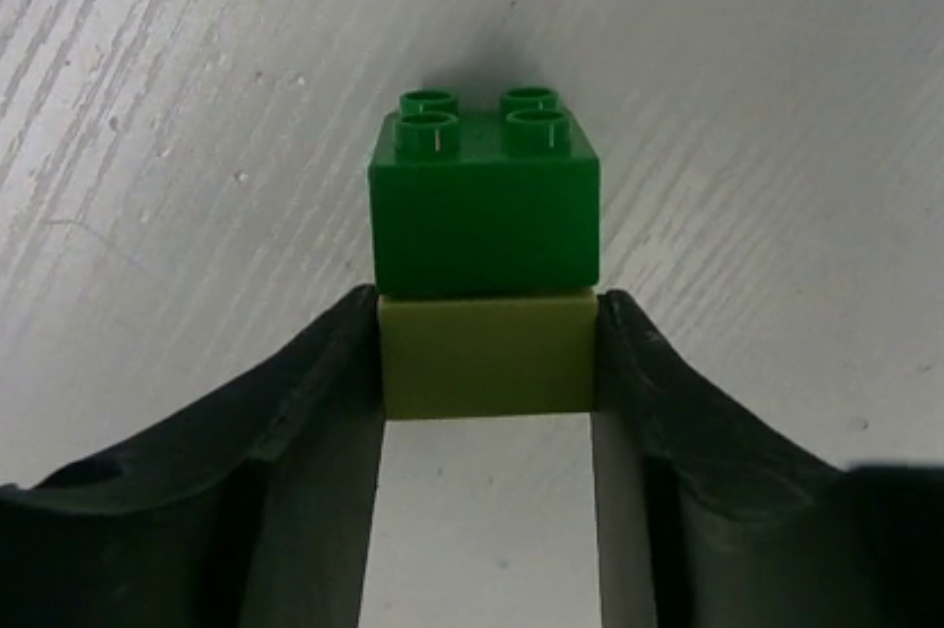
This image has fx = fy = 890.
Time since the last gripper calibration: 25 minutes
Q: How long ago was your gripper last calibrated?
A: 25 minutes ago
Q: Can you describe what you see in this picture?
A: My two dark gripper fingers are holding a yellowish-green toy brick with a green studded brick on top of it, above a pale wood-grained surface.
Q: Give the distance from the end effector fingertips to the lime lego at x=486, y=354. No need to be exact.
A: 0.02 metres
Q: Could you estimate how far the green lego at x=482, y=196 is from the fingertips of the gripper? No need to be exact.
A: 0.03 metres
